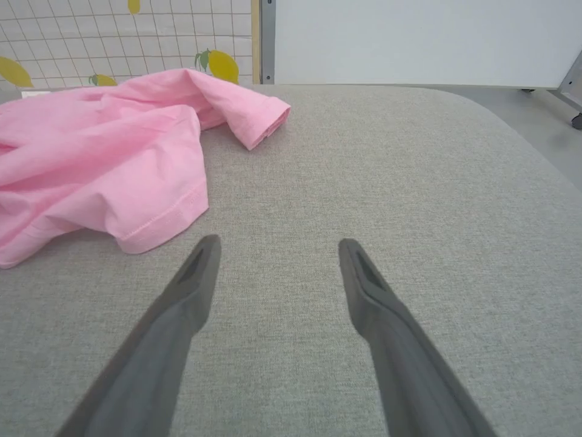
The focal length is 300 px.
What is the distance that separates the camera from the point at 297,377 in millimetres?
153

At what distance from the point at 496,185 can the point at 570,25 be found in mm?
1251

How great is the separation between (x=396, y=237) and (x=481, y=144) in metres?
0.187

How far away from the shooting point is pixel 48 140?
0.663 feet

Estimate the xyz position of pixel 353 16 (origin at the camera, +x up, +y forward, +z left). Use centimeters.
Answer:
(63.6, 94.2, -19.8)

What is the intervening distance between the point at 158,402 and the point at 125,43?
0.941 metres

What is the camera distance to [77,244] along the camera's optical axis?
19.0 cm

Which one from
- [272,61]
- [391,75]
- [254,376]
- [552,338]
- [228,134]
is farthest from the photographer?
[391,75]

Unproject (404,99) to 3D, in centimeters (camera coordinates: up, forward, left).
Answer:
(15.0, 38.6, -14.4)

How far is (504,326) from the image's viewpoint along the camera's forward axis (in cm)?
18.1

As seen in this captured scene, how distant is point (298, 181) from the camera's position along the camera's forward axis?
25.0 centimetres

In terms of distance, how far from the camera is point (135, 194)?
182 mm

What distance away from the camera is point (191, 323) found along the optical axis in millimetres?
78

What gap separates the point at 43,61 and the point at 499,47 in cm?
144.4

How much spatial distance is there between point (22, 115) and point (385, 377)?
309mm

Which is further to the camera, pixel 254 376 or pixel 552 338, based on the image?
pixel 552 338

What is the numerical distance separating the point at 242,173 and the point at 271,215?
0.053 meters

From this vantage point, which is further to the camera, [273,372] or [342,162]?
[342,162]

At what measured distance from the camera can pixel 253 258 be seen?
195 millimetres

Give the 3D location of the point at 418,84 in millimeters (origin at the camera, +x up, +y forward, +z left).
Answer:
(494, 1126, -468)

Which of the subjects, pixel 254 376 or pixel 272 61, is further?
pixel 272 61

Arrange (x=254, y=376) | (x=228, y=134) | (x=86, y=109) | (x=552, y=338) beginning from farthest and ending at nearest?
(x=228, y=134)
(x=86, y=109)
(x=552, y=338)
(x=254, y=376)

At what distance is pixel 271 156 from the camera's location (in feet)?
0.885
